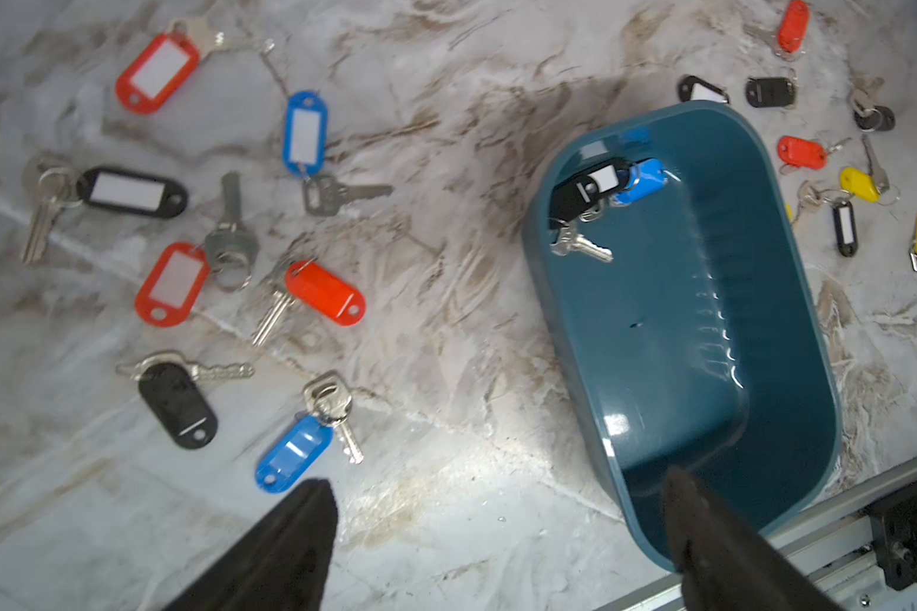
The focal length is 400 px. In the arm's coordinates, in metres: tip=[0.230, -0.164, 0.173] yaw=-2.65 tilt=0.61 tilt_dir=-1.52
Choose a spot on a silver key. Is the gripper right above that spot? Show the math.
Silver key: at (327, 396)
Going straight down, the gripper lands at: (426, 375)
Offset right in the picture ~ -0.058 m
Offset up in the picture ~ -0.007 m
Picture right, in the arm's axes = (cos(yaw), sin(yaw)) = (cos(-2.65), sin(-2.65)) = (-0.882, -0.472)
Picture up, in the arm's axes = (-sin(yaw), cos(yaw)) = (0.472, -0.882)
Move = offset right * picture right + offset up * picture up = -0.058 * (-0.882, -0.472) + (-0.007) * (0.472, -0.882) = (0.048, 0.034) m
Goal = tip + move = (0.230, -0.164) + (0.048, 0.034) = (0.278, -0.130) m
Length of the move = sqrt(0.048**2 + 0.034**2) = 0.059 m
Lined up (within 0.02 m)? 0.059 >= 0.02, so no
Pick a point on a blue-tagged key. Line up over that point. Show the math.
Blue-tagged key: at (300, 447)
Going straight down, the gripper lands at: (426, 375)
Offset right in the picture ~ -0.073 m
Offset up in the picture ~ -0.034 m
Picture right, in the arm's axes = (cos(yaw), sin(yaw)) = (cos(-2.65), sin(-2.65)) = (-0.882, -0.472)
Picture up, in the arm's axes = (-sin(yaw), cos(yaw)) = (0.472, -0.882)
Move = offset right * picture right + offset up * picture up = -0.073 * (-0.882, -0.472) + (-0.034) * (0.472, -0.882) = (0.048, 0.064) m
Goal = tip + move = (0.230, -0.164) + (0.048, 0.064) = (0.278, -0.100) m
Length of the move = sqrt(0.048**2 + 0.064**2) = 0.080 m
Lined up to begin with (within 0.02 m)? 0.080 >= 0.02, so no
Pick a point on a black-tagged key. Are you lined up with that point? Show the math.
Black-tagged key: at (115, 189)
Going straight down, the gripper lands at: (426, 375)
Offset right in the picture ~ -0.165 m
Offset up in the picture ~ 0.101 m
Picture right, in the arm's axes = (cos(yaw), sin(yaw)) = (cos(-2.65), sin(-2.65)) = (-0.882, -0.472)
Picture up, in the arm's axes = (-sin(yaw), cos(yaw)) = (0.472, -0.882)
Move = offset right * picture right + offset up * picture up = -0.165 * (-0.882, -0.472) + 0.101 * (0.472, -0.882) = (0.193, -0.011) m
Goal = tip + move = (0.230, -0.164) + (0.193, -0.011) = (0.423, -0.175) m
Length of the move = sqrt(0.193**2 + (-0.011)**2) = 0.193 m
Lined up (within 0.02 m)? 0.193 >= 0.02, so no
